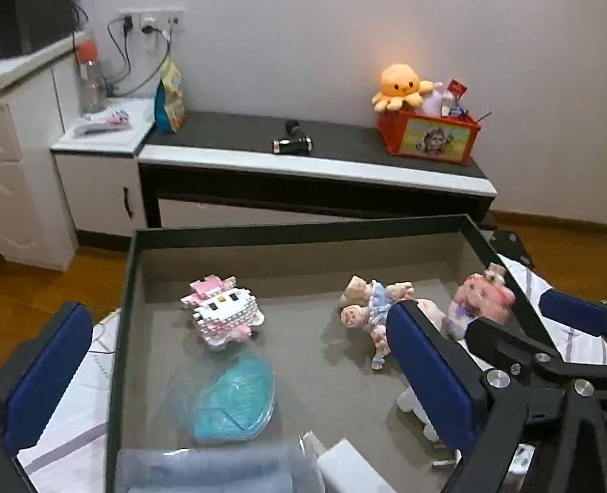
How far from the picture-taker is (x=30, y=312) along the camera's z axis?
2.965ft

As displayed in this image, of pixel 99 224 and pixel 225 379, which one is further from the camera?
pixel 99 224

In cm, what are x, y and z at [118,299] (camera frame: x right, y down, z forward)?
(-58.9, 18.6, 103.7)

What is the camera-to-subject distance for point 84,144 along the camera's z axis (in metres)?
0.891

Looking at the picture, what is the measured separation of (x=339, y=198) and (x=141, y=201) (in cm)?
61.5

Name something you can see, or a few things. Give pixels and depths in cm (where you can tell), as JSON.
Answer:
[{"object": "clear blue shell", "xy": [224, 396]}, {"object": "white-pink brick cat", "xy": [224, 311], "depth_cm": 22.3}, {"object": "white block", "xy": [358, 481], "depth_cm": 14.8}, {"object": "dark box", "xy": [302, 228], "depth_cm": 26.1}, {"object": "clear pouch", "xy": [215, 477]}]

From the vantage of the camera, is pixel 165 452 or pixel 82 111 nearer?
pixel 165 452

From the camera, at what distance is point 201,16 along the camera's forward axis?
0.972 metres

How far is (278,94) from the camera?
1188mm

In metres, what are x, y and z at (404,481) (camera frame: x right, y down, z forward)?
(0.070, 0.147, 0.182)

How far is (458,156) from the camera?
3.816 feet

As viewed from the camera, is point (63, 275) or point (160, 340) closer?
point (160, 340)

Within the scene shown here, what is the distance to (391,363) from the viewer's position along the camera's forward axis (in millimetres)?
245

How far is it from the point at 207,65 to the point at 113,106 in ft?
1.224

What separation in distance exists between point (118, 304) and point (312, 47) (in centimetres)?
107.8

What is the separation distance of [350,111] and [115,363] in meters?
1.255

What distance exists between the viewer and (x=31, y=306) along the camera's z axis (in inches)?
36.30

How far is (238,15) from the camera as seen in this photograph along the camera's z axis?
3.232 feet
